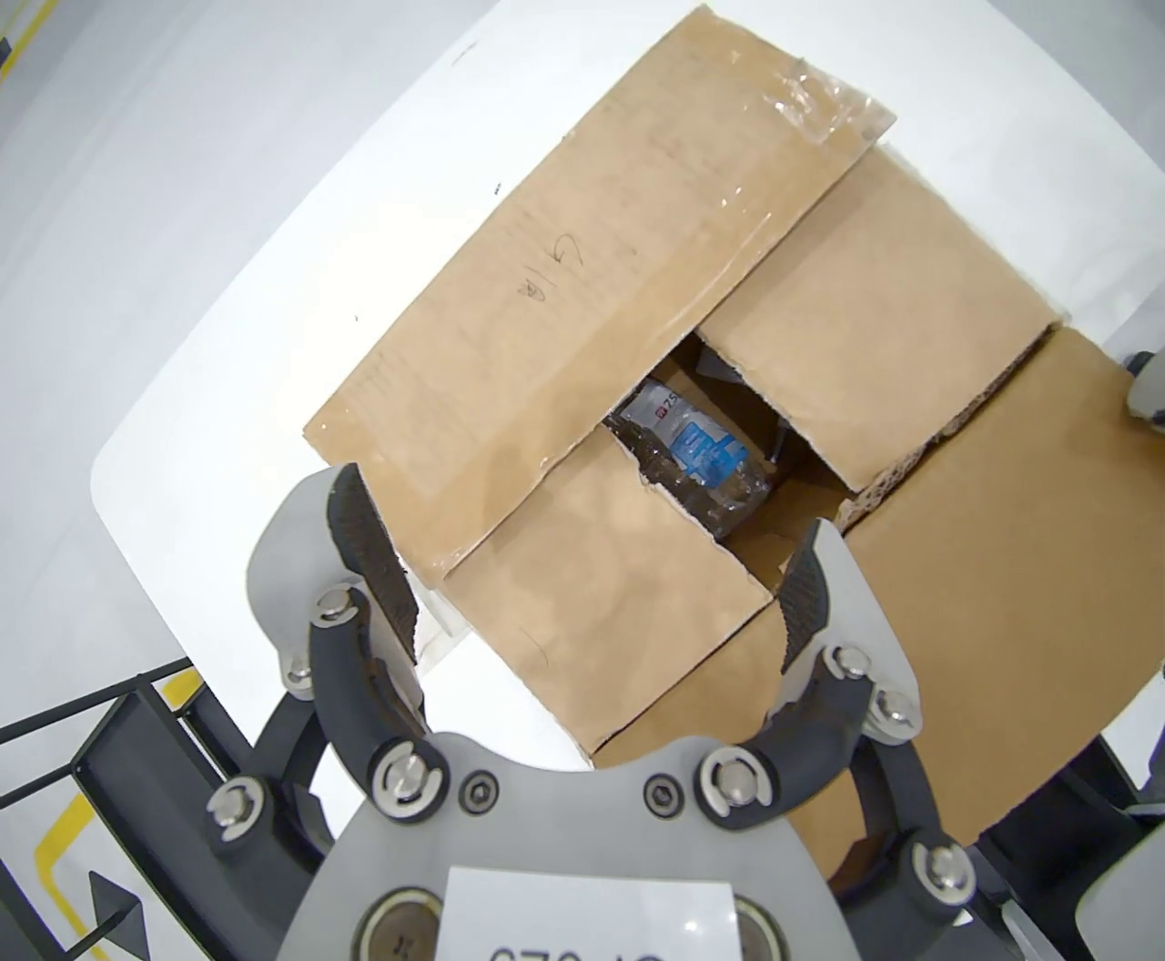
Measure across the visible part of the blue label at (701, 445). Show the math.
Physical span ~ 4.5 cm
Edge pixels: (684, 428), (730, 473)
Apparent span = sqrt((730 - 684)**2 + (473 - 428)**2) = 64 px
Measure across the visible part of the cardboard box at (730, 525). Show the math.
Physical span ~ 30.0 cm
Edge pixels: (544, 702), (1007, 264)
Apparent span = sqrt((1007 - 544)**2 + (702 - 264)**2) = 637 px
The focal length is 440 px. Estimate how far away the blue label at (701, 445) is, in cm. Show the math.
Depth = focal length * physical span / apparent span = 440 * 4.5 / 64 = 30.9 cm
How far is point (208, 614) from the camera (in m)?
0.440
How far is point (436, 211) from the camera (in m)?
0.397
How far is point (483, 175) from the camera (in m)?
0.390
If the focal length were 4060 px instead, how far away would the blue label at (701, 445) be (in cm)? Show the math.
Depth = focal length * physical span / apparent span = 4060 * 4.5 / 64 = 285.5 cm
